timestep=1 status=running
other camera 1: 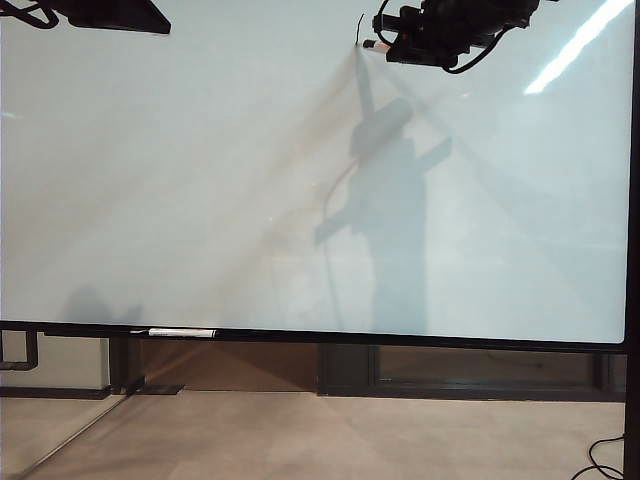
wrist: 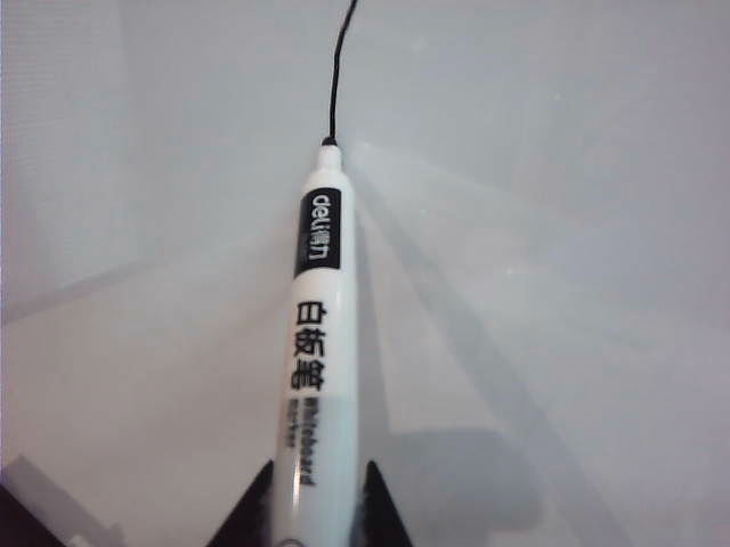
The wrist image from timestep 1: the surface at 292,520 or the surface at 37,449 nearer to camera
The surface at 292,520.
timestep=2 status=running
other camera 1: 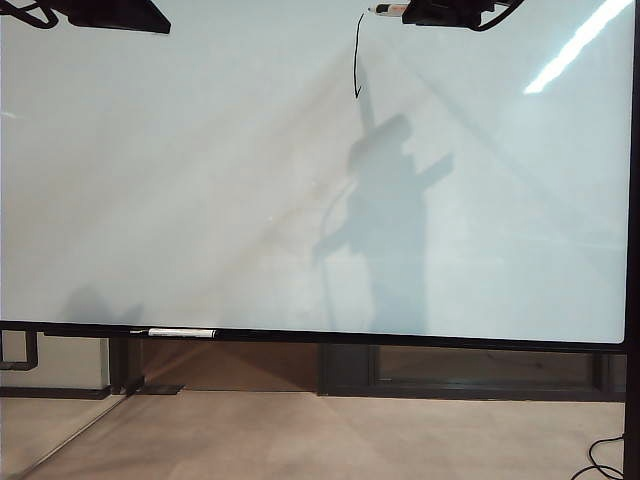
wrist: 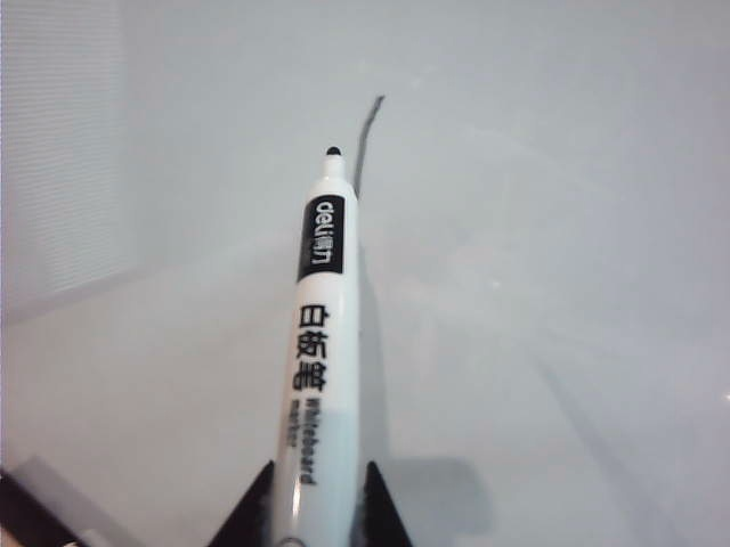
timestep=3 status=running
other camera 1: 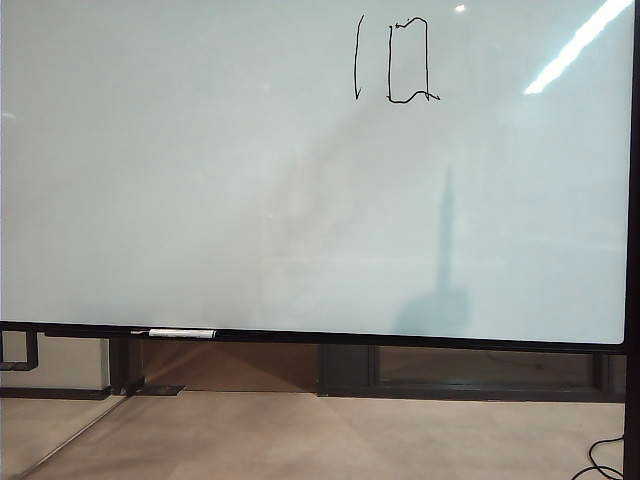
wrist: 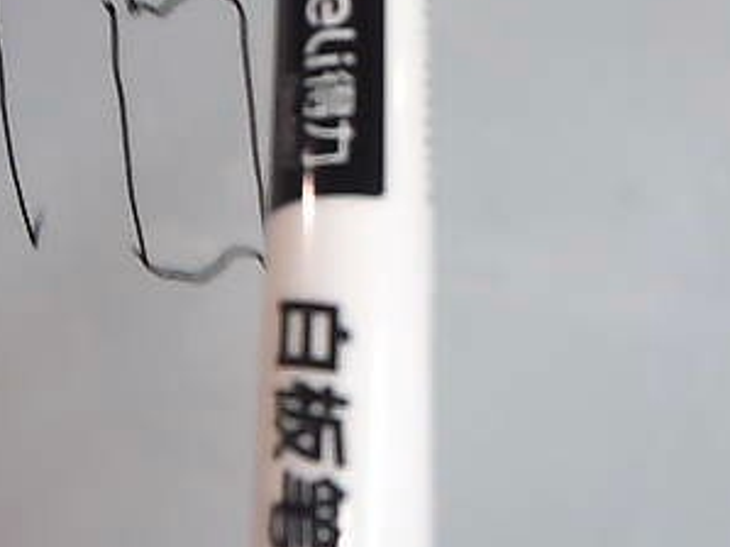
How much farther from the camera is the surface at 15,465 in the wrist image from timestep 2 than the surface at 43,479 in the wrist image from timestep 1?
121 millimeters.
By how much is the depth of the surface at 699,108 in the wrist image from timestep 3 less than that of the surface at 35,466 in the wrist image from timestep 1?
85 millimeters.
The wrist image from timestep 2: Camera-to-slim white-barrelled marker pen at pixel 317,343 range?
110 millimeters.
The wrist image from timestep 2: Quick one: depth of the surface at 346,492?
88 millimeters.
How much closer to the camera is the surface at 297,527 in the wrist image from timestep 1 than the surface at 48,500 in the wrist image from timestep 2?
460 millimeters.
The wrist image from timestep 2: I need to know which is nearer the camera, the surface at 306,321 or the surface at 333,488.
The surface at 333,488.
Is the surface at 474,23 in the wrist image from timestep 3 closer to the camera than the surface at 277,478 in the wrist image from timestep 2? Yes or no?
No.
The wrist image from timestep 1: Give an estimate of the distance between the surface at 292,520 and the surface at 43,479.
488 millimeters.
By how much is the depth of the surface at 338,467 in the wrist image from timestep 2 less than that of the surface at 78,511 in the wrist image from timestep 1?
340 millimeters.
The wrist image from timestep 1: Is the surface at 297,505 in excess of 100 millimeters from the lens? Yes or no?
No.
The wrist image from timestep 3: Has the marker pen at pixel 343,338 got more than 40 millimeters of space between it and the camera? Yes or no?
Yes.
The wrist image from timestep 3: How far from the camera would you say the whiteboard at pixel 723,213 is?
388 millimeters.
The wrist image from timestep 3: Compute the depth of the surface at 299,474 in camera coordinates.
87 millimeters.
